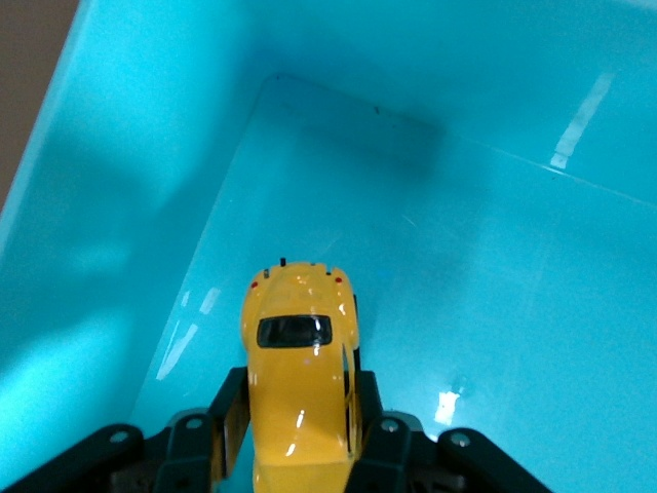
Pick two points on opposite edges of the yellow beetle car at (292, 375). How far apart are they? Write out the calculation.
True size ≈ 3.9 cm
Edges: (248, 377), (354, 374)
Apparent size = √((354 − 248)² + (377 − 374)²) = 106 px
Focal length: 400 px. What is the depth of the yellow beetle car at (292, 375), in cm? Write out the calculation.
Distance from the camera = focal length × true size ÷ apparent size = 400 × 3.9 ÷ 106 = 14.7 cm
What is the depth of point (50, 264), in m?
0.13
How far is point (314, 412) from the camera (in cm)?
14.0
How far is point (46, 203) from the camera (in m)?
0.12
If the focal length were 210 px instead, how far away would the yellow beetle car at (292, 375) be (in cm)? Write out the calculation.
Distance from the camera = focal length × true size ÷ apparent size = 210 × 3.9 ÷ 106 = 7.7 cm
